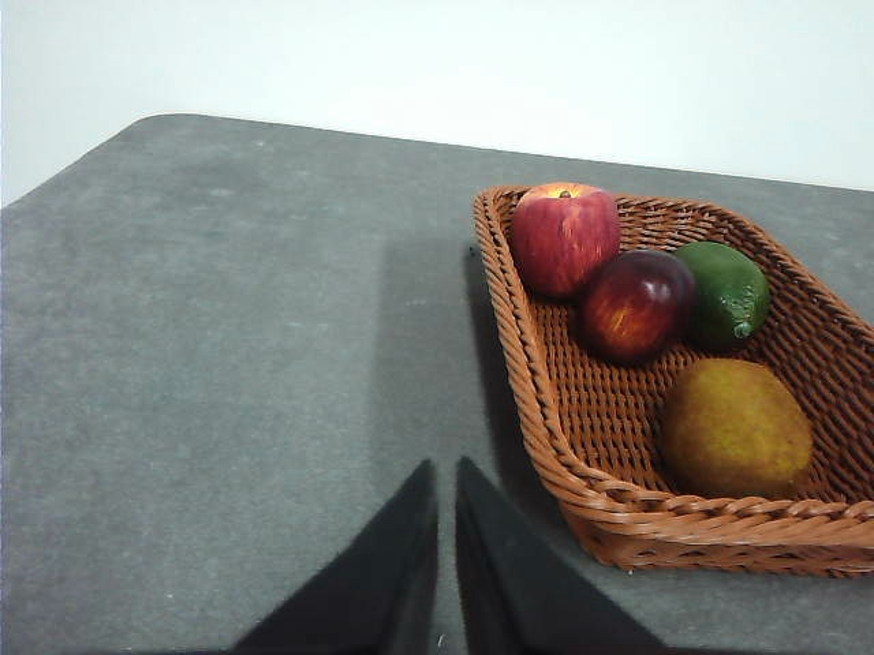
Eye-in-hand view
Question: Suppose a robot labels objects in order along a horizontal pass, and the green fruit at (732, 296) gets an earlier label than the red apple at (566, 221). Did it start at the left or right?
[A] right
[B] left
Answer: A

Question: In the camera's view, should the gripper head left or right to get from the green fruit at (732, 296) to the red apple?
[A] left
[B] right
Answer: A

